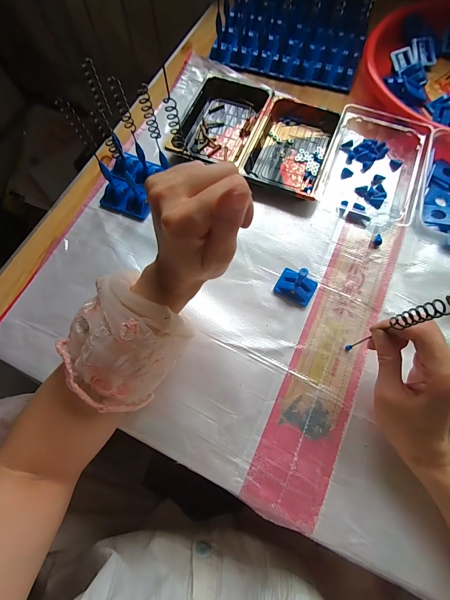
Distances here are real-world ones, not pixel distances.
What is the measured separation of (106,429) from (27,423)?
0.218ft

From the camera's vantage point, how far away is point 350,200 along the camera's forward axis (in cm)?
38.6

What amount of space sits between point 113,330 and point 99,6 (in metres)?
0.894

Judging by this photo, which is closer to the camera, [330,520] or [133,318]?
[133,318]

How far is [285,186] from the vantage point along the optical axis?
0.398m

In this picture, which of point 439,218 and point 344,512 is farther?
point 439,218

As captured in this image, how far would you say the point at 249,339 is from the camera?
0.324 meters

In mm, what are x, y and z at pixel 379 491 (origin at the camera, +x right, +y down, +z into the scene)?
(150, 185, 278)

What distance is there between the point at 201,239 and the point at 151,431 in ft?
0.719

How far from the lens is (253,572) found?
0.317m

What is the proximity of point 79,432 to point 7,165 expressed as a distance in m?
1.059

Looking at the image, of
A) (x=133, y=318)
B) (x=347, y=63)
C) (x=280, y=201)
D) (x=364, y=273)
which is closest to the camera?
(x=133, y=318)

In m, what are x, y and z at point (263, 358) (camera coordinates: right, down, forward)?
(0.042, 0.065, 0.317)

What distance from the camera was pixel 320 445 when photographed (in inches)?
11.38

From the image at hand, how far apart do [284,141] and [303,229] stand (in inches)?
6.06

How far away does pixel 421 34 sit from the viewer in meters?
0.467

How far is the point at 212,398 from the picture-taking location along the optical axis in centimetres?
30.3

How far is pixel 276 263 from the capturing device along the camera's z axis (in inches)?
14.07

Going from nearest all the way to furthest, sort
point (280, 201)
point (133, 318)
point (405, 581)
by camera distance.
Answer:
point (133, 318) < point (405, 581) < point (280, 201)

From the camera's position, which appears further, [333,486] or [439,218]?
[439,218]

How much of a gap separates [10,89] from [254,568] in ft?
4.144

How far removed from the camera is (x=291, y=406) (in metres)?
0.302

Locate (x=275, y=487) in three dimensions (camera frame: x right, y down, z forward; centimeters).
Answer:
(4.9, 18.1, 27.6)
